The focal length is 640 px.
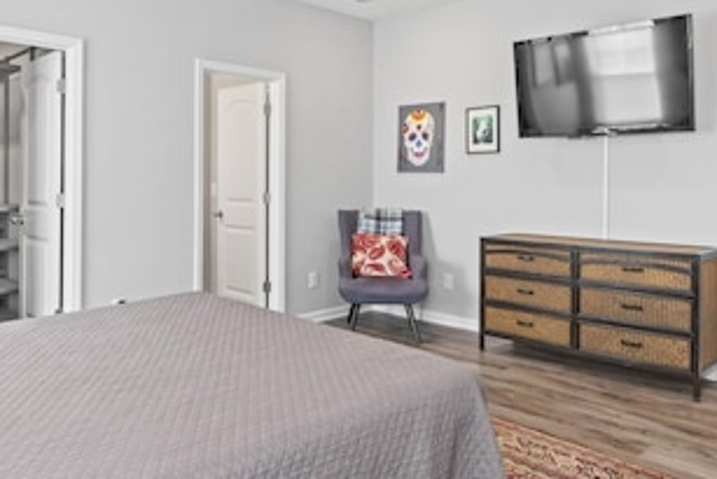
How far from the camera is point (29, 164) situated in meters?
4.28

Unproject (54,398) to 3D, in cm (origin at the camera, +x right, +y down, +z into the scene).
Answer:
(-74, 38, 158)

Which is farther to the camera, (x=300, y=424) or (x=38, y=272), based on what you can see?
(x=38, y=272)

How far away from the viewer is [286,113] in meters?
4.96

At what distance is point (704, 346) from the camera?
3641mm

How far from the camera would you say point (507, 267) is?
433cm

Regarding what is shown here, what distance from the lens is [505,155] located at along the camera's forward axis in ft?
15.9

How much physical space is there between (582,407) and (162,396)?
8.43 feet

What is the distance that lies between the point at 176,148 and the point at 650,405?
3261mm

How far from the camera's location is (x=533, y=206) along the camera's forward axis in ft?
15.5

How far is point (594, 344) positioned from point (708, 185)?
1194mm

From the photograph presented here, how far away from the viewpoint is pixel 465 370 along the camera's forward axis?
186 cm

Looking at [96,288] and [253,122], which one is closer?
[96,288]

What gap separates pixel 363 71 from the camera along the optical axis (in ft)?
18.3

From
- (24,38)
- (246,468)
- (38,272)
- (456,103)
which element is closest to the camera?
(246,468)

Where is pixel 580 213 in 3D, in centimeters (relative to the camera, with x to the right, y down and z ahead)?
(154, -20, 448)

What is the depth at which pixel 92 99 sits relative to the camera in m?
3.84

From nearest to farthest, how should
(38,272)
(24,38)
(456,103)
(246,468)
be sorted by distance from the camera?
(246,468), (24,38), (38,272), (456,103)

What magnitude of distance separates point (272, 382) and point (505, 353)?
308 centimetres

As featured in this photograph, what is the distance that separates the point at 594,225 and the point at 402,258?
1462 millimetres

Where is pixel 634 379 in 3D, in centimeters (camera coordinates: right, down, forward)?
(165, 82, 396)

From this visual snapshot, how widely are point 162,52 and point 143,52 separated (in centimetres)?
14

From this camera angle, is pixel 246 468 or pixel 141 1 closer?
pixel 246 468
